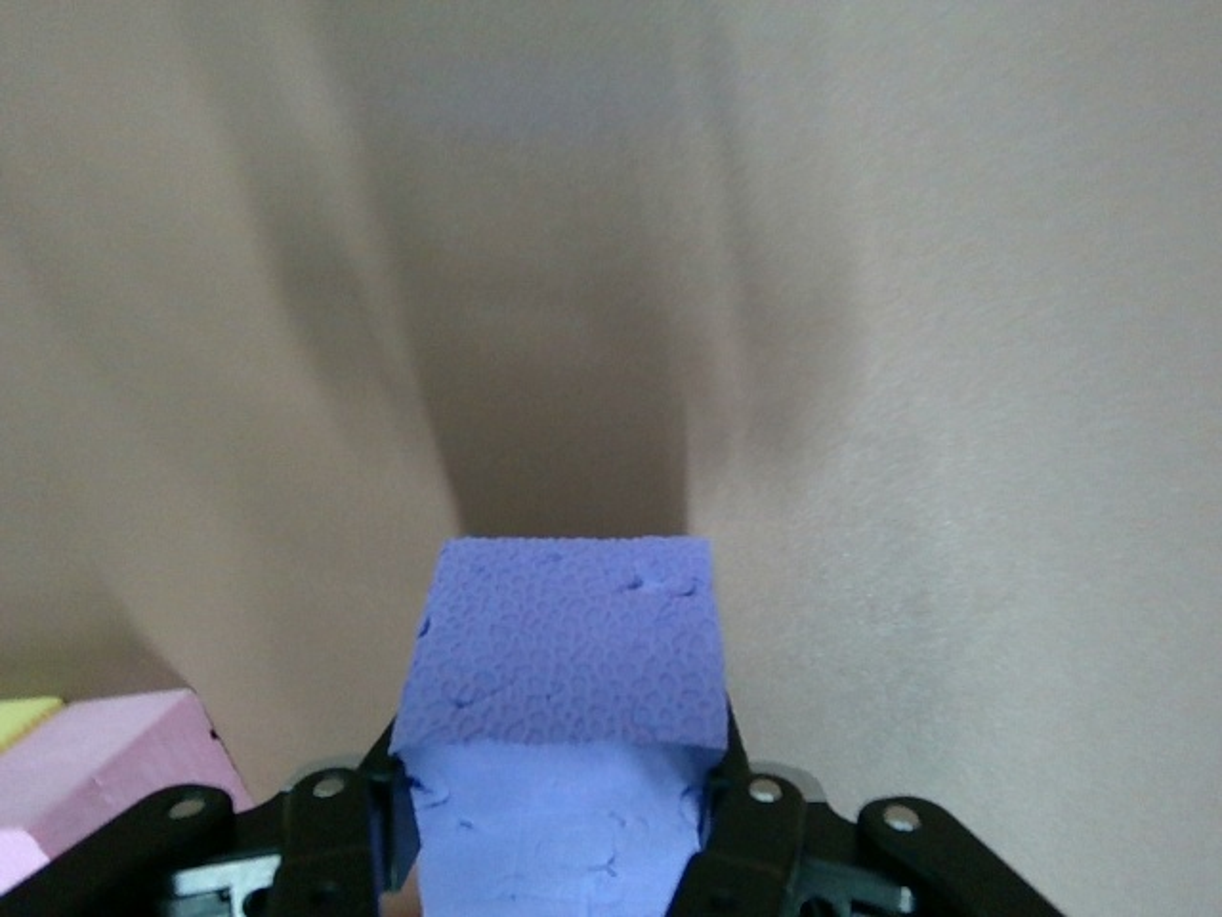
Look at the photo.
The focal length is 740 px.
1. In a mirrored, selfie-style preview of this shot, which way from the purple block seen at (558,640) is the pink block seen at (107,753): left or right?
right
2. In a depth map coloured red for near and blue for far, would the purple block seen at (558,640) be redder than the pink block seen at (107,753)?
yes
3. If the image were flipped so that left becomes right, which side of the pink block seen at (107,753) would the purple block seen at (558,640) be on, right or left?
left
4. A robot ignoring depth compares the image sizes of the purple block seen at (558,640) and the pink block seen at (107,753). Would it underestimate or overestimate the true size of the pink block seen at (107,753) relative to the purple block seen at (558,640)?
underestimate
